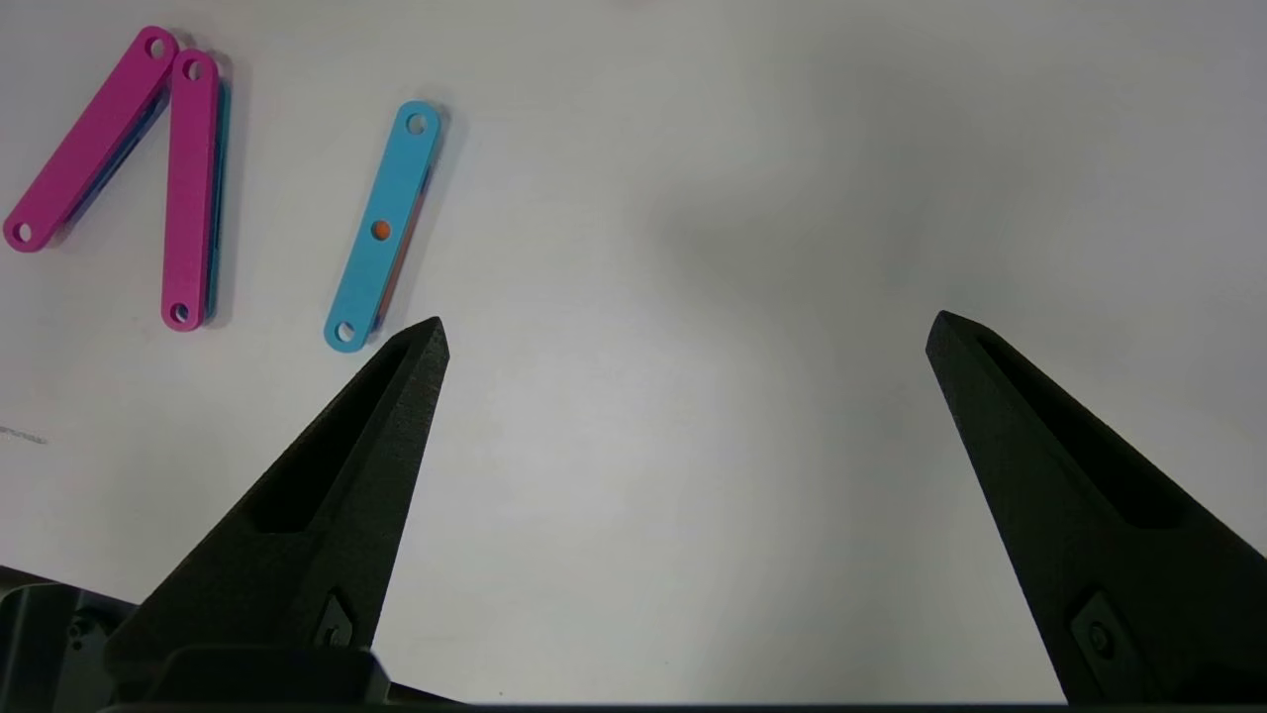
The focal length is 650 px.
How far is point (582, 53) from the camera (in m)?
0.289
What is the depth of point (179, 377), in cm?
32.2
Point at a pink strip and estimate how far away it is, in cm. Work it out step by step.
Position in the image: (37, 219)
Edge pixels: (72, 127), (112, 156)
Apparent size = sqrt((112 - 72)^2 + (156 - 127)^2) = 49 px
True size ≈ 2.3 cm
Distance from the camera = focal length * true size / apparent size = 650 * 2.3 / 49 = 30.5 cm
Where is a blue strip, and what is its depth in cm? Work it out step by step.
Position in the image: (411, 147)
Edge pixels: (343, 351), (426, 103)
Apparent size = sqrt((426 - 343)^2 + (351 - 103)^2) = 262 px
True size ≈ 11.8 cm
Distance from the camera = focal length * true size / apparent size = 650 * 11.8 / 262 = 29.3 cm
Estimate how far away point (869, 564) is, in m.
0.303
